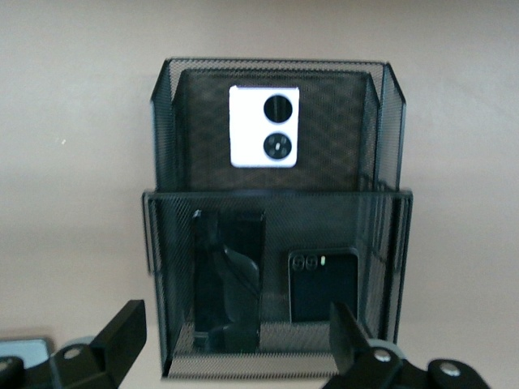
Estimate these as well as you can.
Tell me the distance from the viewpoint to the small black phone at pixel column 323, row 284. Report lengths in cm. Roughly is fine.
32 centimeters

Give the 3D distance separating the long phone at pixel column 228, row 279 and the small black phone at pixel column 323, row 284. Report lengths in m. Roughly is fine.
0.10 meters

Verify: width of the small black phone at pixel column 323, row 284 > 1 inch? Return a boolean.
True

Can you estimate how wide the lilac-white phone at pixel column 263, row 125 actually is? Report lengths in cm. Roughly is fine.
7 centimeters

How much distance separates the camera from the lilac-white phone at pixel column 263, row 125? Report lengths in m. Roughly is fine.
0.34 meters

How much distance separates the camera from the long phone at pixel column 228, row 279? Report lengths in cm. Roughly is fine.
33 centimeters

